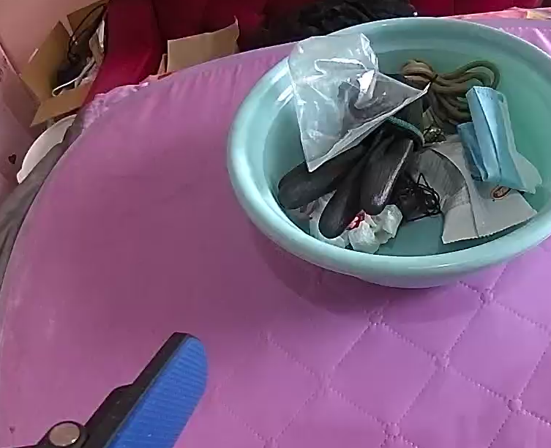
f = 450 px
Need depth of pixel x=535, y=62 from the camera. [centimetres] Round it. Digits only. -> 31
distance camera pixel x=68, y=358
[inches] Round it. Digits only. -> 15
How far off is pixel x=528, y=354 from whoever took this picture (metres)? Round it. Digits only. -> 0.27
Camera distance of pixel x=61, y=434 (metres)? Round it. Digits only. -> 0.08
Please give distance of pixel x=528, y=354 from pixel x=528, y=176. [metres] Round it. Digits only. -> 0.14
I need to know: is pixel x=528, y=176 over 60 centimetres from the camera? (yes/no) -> No.
